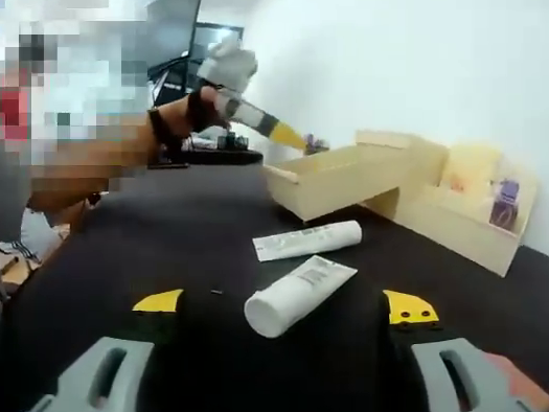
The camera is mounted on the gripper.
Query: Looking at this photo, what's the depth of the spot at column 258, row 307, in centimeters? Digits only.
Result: 11.3
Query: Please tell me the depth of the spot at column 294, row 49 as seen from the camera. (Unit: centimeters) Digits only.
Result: 102.9
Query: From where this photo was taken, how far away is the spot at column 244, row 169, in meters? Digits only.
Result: 0.729
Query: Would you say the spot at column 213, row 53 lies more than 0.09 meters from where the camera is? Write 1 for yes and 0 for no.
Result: 1
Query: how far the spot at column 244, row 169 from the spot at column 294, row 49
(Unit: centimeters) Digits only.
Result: 84.7
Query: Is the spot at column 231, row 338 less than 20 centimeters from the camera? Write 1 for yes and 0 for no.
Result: 1
